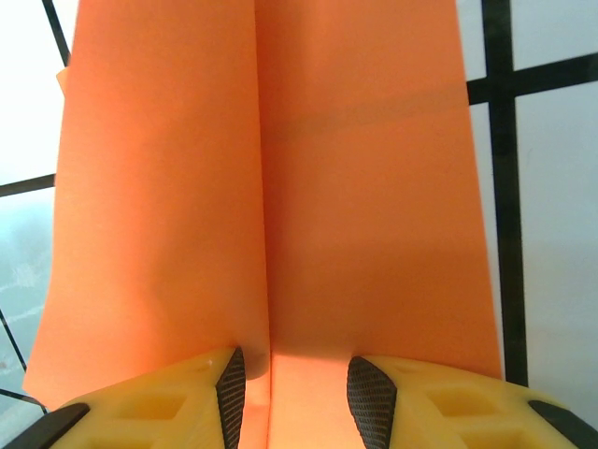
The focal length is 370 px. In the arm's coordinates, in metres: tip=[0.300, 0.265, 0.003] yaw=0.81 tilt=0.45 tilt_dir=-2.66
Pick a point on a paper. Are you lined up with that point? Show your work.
Paper: at (280, 187)
Where the gripper would land: (306, 364)
Error right in the image ≈ -0.004 m
Error up in the image ≈ 0.046 m
Image right, in the arm's axes = (cos(yaw), sin(yaw)) = (cos(0.81), sin(0.81)) = (0.689, 0.724)
Image up, in the arm's axes = (-sin(yaw), cos(yaw)) = (-0.724, 0.689)
Move = error right × image right + error up × image up = -0.004 × (0.689, 0.724) + 0.046 × (-0.724, 0.689) = (-0.036, 0.029) m
Goal = tip + move = (0.300, 0.265) + (-0.036, 0.029) = (0.264, 0.294) m
Length of the move = √((-0.036)² + 0.029²) = 0.046 m
Lined up (within 0.02 m)? 0.046 ≥ 0.02, so no
